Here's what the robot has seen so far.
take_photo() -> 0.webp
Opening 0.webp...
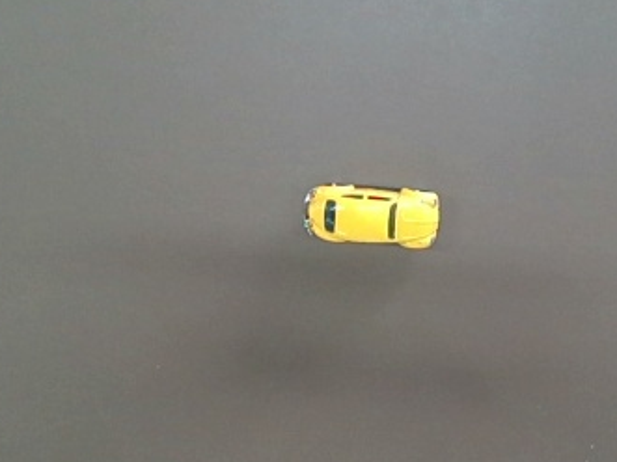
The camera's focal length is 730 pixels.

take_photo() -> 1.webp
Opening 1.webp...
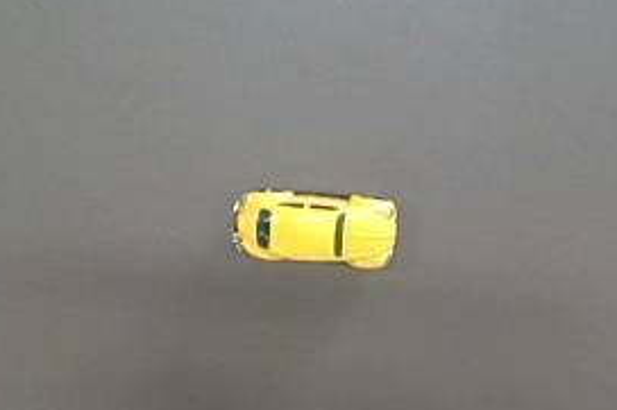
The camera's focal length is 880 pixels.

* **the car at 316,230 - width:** 4 cm.
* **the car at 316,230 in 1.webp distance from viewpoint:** 57 cm.
